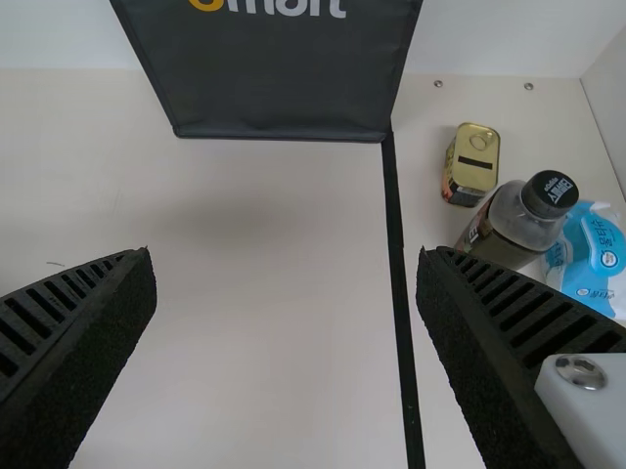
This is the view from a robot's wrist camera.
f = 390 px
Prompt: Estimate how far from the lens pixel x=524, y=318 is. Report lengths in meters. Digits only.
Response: 0.082

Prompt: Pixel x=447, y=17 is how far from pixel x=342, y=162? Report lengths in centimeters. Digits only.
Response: 23.9

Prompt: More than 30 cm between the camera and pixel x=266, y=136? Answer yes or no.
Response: Yes

